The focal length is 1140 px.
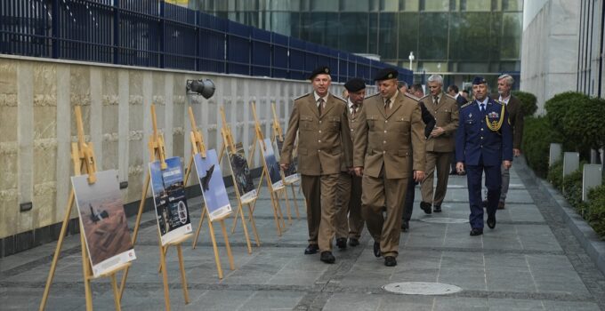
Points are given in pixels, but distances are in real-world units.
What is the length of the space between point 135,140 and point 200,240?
333 centimetres

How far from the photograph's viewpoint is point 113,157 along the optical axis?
15.4 m

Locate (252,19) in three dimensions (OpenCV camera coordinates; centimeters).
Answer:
(-303, -823, 6869)

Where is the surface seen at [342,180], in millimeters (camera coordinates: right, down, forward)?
(451, 282, 12695)

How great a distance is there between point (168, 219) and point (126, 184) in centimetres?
681

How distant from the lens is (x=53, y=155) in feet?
43.3

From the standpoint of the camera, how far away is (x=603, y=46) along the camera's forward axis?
20031mm

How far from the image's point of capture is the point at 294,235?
46.6 ft

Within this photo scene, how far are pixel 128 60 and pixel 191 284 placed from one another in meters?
6.93

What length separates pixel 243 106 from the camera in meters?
23.1

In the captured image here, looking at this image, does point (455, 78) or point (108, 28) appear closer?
point (108, 28)

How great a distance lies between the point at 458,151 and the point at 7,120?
560 cm

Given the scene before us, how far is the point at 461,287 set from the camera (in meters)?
10.2

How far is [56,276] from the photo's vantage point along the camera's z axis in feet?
35.1

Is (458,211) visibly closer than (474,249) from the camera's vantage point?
No

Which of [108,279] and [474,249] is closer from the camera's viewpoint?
[108,279]

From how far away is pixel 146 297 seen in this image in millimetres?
9641

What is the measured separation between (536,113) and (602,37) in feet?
45.8

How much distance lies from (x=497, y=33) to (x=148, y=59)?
5016cm

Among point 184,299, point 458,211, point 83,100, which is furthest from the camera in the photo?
point 458,211

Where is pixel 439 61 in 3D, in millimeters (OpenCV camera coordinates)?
(7986, -5489, 66688)

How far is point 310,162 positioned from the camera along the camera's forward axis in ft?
40.1

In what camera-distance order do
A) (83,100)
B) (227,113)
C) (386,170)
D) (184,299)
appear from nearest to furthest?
1. (184,299)
2. (386,170)
3. (83,100)
4. (227,113)
